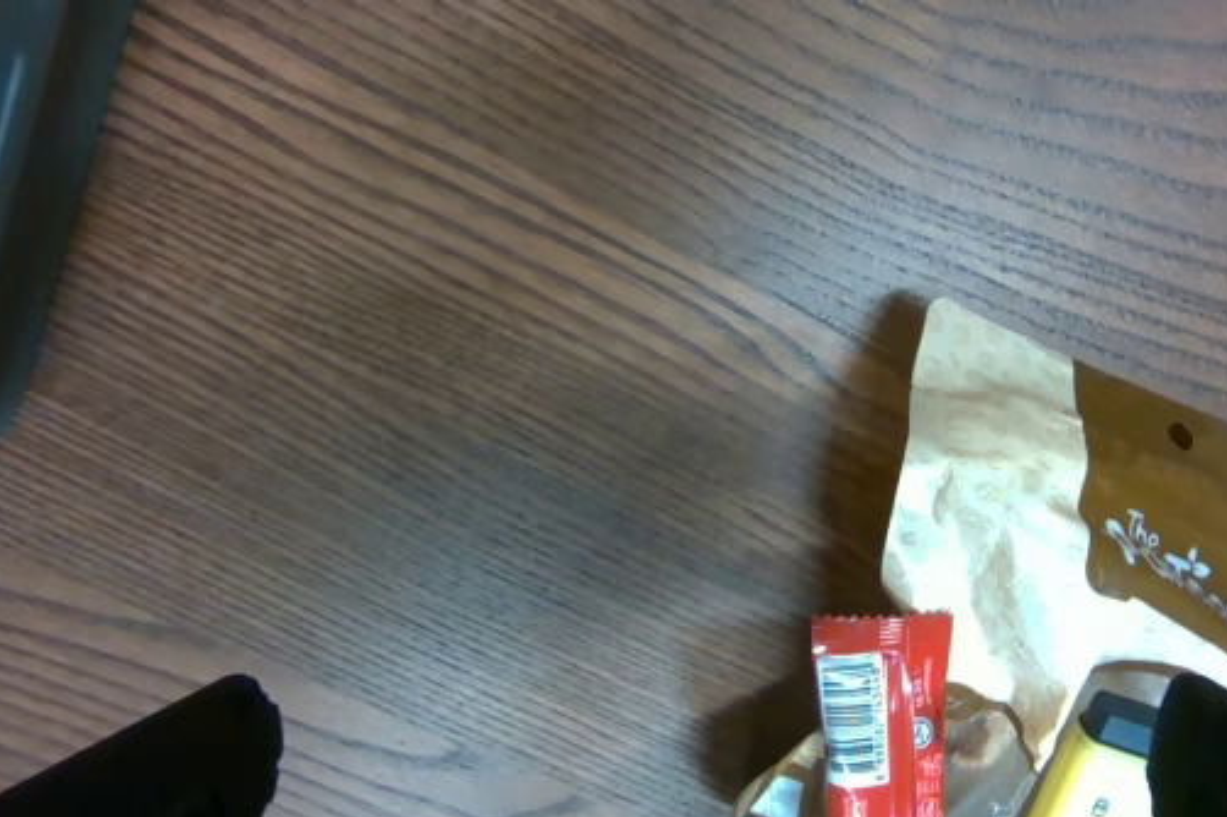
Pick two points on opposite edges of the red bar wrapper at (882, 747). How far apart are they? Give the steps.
Real size ≈ 2.8 cm
Edge pixels: (827, 747), (942, 747)
Apparent size = 942 - 827 = 115 px
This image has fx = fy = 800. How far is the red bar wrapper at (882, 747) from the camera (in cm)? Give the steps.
Depth = focal length · real size / apparent size = 800 · 2.8 / 115 = 19.5 cm
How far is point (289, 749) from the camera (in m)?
0.239
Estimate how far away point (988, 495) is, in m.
0.189
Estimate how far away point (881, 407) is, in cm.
22.1
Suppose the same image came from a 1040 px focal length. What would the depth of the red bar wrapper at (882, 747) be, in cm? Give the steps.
Depth = focal length · real size / apparent size = 1040 · 2.8 / 115 = 25.3 cm
